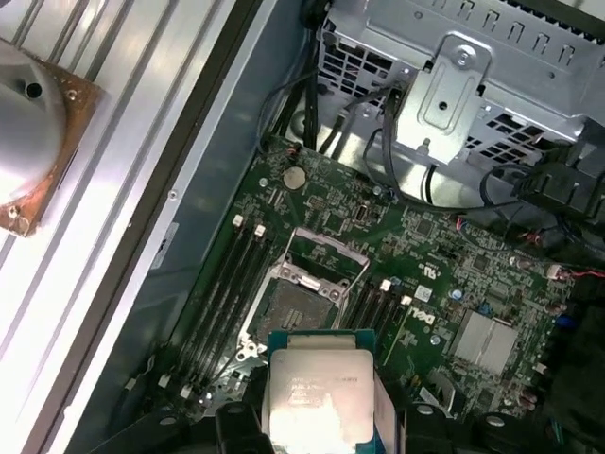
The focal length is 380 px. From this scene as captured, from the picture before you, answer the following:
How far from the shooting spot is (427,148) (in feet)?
0.827

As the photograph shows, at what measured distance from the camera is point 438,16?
25.5cm

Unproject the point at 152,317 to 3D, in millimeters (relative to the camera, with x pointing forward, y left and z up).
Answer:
(263, 104, -61)

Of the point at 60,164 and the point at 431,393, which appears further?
the point at 60,164

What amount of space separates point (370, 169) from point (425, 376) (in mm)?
189

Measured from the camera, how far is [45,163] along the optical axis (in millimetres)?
334

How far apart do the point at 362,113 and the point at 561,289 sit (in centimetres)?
23.7

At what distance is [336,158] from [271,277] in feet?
0.404

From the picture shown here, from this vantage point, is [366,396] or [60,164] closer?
[366,396]

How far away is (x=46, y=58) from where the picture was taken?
356 mm

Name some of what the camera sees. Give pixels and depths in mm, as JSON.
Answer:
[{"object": "socket", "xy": [300, 303], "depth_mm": 325}, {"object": "cpu", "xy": [319, 388], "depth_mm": 151}]

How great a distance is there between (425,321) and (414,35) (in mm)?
227

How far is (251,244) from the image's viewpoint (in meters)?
0.327

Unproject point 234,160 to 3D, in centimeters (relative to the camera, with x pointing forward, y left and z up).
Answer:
(28.5, 5.0, 5.4)

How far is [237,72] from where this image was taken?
18.4 centimetres

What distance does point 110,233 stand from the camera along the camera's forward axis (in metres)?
0.353

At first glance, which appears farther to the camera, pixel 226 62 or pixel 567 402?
pixel 567 402

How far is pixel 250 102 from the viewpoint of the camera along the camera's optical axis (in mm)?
248
